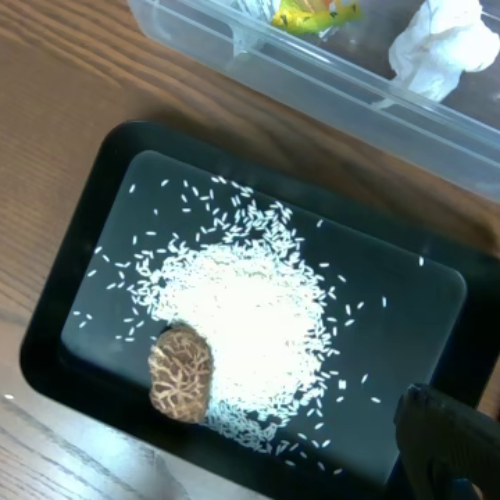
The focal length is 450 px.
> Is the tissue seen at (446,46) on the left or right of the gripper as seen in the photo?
right
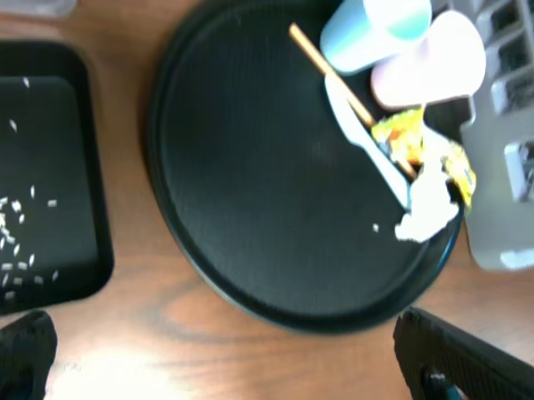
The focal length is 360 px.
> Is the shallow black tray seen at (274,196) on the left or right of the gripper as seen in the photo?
right
